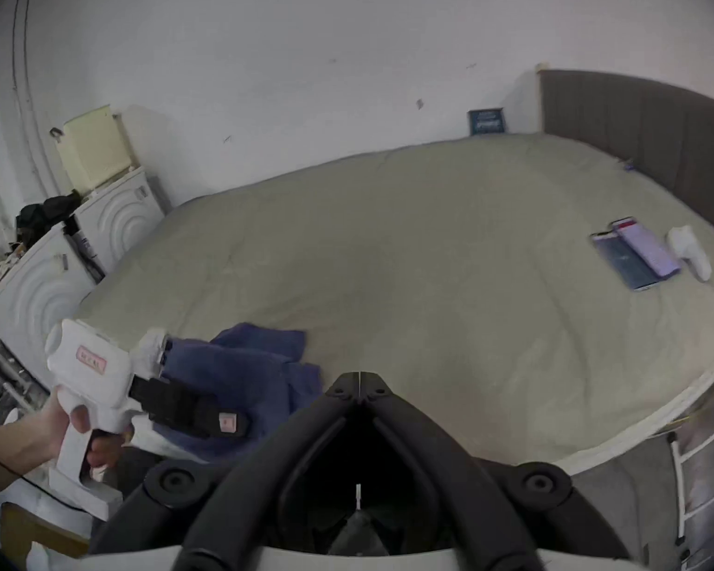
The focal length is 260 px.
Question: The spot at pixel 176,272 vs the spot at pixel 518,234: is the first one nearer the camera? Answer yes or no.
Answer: no

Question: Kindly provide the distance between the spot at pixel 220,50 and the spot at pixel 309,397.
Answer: 146.3 centimetres

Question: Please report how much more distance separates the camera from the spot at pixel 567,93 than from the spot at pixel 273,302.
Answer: 16.7 centimetres

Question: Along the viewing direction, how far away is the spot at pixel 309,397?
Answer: 27.5 centimetres

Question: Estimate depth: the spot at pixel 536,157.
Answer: 62.4 centimetres

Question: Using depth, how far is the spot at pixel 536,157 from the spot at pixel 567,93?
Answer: 39.4 centimetres

